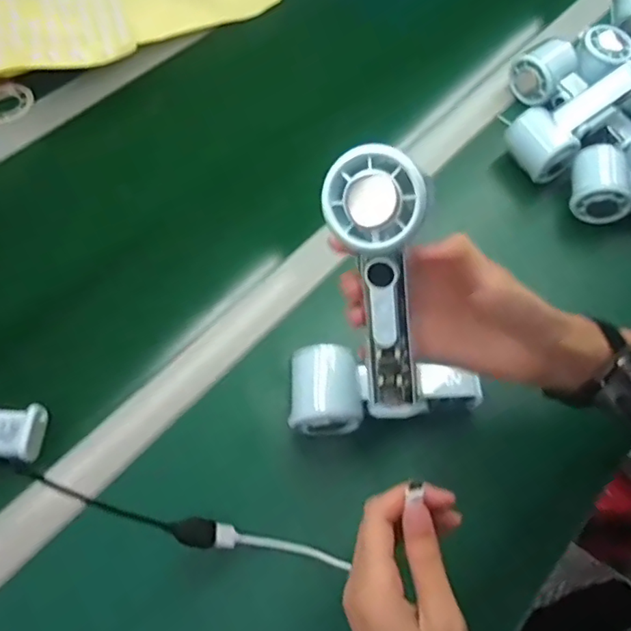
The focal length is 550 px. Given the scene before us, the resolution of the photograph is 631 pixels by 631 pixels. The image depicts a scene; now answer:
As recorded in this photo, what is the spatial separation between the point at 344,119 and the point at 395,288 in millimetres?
1085

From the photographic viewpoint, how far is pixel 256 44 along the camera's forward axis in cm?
123.3

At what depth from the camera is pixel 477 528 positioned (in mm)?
449

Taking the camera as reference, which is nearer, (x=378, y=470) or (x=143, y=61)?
(x=378, y=470)

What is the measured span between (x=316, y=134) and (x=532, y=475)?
1.088 m

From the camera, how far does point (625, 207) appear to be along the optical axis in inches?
19.73

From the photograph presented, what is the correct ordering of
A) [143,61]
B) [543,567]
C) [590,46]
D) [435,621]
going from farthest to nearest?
[143,61] → [590,46] → [543,567] → [435,621]

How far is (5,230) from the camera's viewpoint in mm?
776

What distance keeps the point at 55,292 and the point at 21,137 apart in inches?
10.27

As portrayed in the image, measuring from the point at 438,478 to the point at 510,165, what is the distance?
1.136 feet

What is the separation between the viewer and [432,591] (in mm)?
284

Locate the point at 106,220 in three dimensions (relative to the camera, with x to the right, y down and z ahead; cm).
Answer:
(-32.2, -15.1, 88.8)

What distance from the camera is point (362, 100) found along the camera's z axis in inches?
49.49

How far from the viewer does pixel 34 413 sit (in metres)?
0.465

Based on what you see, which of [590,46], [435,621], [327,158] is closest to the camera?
[435,621]

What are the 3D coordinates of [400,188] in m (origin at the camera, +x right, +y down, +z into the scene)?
(0.046, -0.068, 0.285)

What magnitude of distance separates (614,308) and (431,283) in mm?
401

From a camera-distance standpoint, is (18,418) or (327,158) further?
(327,158)

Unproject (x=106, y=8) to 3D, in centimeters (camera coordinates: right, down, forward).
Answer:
(-23.4, -34.9, 62.5)

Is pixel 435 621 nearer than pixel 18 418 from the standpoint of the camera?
Yes

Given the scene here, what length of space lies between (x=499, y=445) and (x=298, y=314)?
0.666 ft

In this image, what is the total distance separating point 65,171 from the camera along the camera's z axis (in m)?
0.819

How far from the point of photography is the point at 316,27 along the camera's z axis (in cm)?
119.2
